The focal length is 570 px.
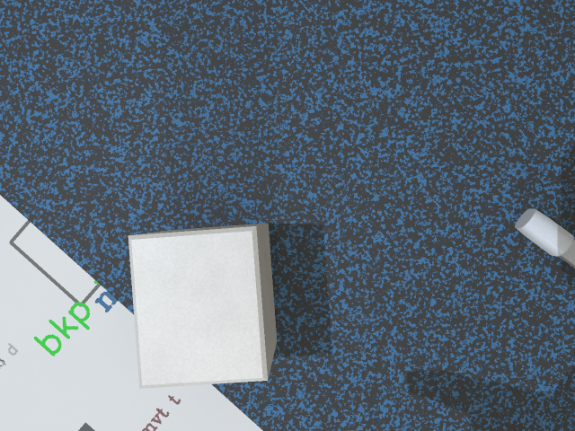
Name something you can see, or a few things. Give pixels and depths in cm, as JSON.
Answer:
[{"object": "plug", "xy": [547, 235], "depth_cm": 21.8}, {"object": "block", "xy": [203, 305], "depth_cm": 17.8}]

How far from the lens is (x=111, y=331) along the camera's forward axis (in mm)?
237

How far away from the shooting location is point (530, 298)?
9.12 inches

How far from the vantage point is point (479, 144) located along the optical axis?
232 mm

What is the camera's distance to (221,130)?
0.773ft

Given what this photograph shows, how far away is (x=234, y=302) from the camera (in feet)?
0.58

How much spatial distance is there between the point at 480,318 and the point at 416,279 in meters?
0.03

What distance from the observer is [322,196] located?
0.769 feet

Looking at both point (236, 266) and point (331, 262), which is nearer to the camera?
point (236, 266)

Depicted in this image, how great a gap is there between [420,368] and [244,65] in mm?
145

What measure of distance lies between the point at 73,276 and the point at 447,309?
15.7 centimetres

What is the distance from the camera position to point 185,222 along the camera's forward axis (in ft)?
0.78

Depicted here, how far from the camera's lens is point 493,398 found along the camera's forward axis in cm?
23.2

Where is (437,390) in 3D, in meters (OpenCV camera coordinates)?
(0.062, 0.072, 0.233)

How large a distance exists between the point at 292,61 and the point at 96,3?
86 mm

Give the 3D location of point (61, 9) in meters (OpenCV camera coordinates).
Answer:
(-0.095, -0.087, 0.238)
